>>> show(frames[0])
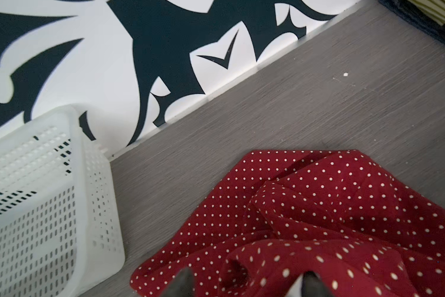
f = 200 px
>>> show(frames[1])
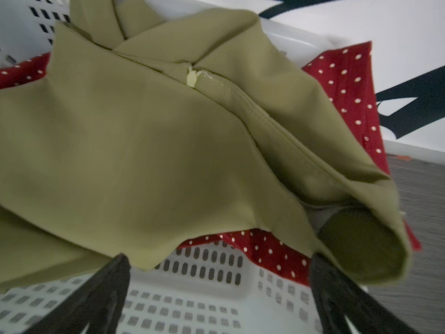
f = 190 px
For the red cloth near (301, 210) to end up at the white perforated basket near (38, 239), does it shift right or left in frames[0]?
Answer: left
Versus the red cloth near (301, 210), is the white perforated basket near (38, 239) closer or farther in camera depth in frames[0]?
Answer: farther
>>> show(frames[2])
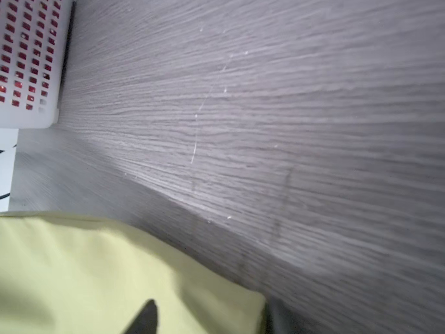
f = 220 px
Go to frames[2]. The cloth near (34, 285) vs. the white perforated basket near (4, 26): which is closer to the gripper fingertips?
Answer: cloth
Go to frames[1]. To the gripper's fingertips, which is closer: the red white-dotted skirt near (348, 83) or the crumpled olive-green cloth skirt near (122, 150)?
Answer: crumpled olive-green cloth skirt
